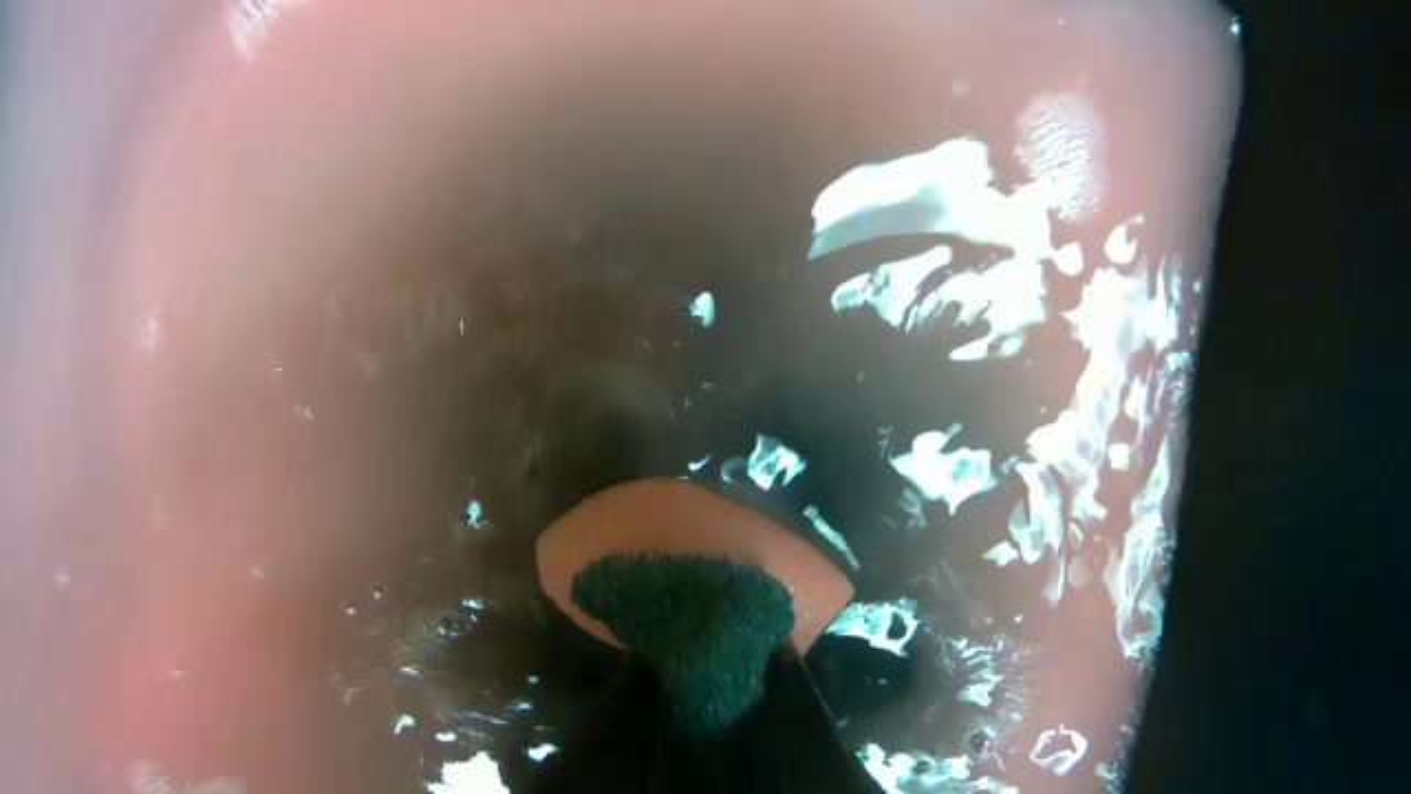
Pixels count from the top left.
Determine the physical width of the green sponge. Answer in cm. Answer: about 2.0 centimeters
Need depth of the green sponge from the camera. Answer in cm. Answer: about 8.0 centimeters
